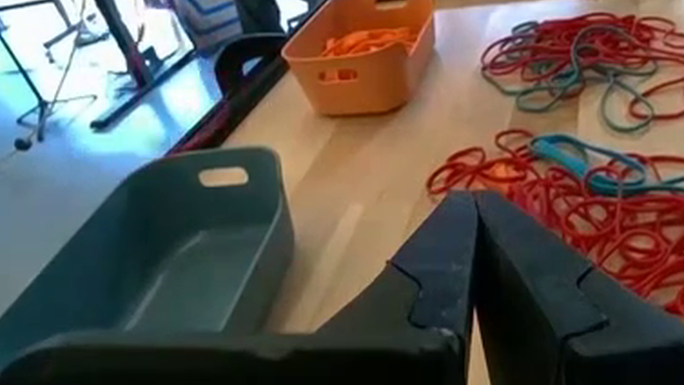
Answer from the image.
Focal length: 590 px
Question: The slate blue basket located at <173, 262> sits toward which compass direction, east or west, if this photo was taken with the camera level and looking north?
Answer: West

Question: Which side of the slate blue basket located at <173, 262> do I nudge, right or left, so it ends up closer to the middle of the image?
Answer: Left

